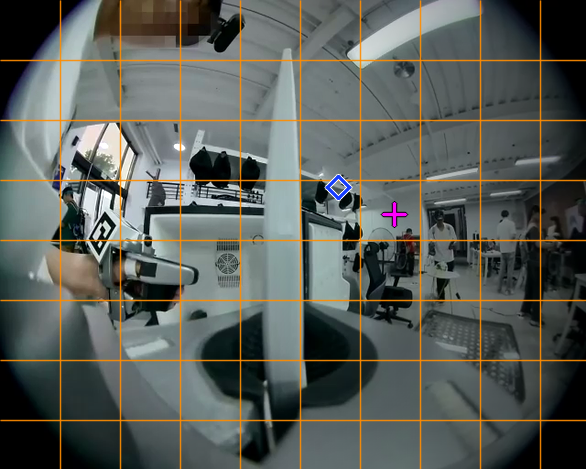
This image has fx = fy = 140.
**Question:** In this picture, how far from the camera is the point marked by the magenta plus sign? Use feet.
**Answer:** 12.9

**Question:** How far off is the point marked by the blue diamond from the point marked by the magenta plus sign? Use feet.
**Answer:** 11.6

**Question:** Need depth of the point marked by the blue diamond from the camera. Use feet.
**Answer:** 5.4

